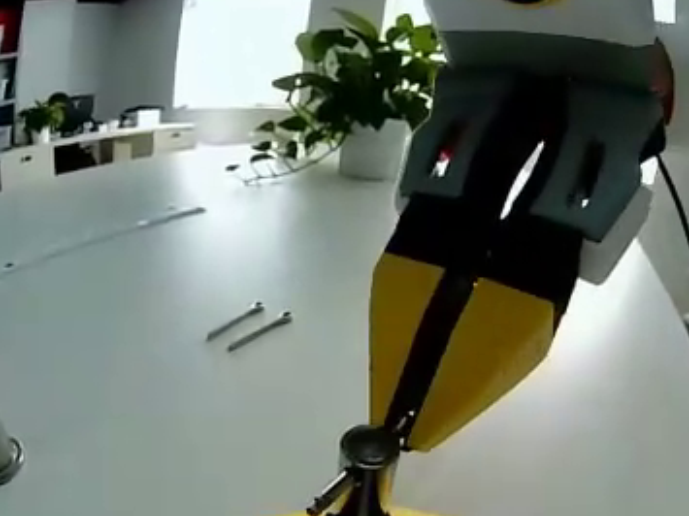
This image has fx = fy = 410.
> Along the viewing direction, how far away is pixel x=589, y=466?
15.3 cm
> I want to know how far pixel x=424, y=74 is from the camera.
73.0 cm
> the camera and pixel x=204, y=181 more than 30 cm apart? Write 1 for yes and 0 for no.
1
